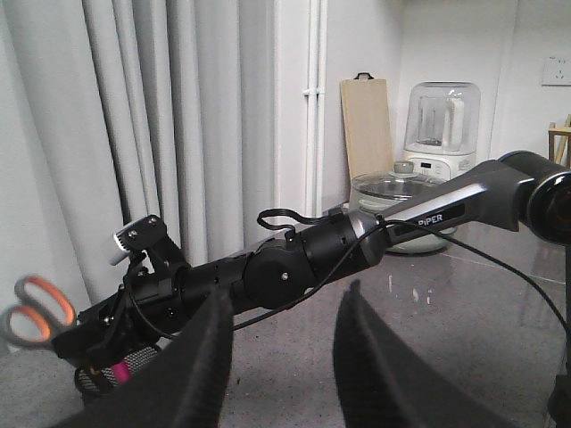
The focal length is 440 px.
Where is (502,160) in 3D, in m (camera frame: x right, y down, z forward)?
(0.209, -0.034, 0.428)

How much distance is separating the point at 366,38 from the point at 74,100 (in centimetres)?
92.3

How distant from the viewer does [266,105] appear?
1.018m

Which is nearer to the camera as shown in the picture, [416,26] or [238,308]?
[238,308]

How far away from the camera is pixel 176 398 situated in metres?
0.074

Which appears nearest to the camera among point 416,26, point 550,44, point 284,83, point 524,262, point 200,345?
point 200,345

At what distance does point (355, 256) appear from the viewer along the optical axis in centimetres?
38.1

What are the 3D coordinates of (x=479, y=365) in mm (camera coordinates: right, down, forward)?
(271, 236, 621)

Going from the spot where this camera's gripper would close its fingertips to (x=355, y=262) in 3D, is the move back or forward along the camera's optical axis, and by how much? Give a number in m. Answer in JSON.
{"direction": "forward", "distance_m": 0.266}

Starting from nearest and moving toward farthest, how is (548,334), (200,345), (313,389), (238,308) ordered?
(200,345) → (238,308) → (313,389) → (548,334)

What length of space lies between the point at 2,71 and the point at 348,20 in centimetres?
91.9

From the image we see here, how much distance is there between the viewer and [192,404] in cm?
8.0

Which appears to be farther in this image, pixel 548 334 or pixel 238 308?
pixel 548 334

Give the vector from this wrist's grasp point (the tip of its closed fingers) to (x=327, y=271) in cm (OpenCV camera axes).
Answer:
(3.7, 3.3, 27.0)

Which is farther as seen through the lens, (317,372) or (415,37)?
(415,37)

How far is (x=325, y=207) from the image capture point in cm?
128.5

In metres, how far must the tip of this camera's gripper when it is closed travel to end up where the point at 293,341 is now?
0.580

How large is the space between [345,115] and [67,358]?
101.1cm

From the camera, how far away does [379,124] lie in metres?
1.428

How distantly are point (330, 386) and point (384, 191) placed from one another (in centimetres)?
50.9

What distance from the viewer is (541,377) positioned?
0.595 m

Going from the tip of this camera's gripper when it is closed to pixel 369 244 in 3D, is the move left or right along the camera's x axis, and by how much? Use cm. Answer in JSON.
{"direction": "right", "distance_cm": 7.3}

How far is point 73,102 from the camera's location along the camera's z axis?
672mm

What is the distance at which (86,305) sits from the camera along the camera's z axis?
0.713 m

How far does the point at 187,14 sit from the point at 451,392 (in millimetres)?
837

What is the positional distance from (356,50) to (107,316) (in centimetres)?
109.7

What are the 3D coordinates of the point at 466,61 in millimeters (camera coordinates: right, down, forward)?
(577, -430, 1421)
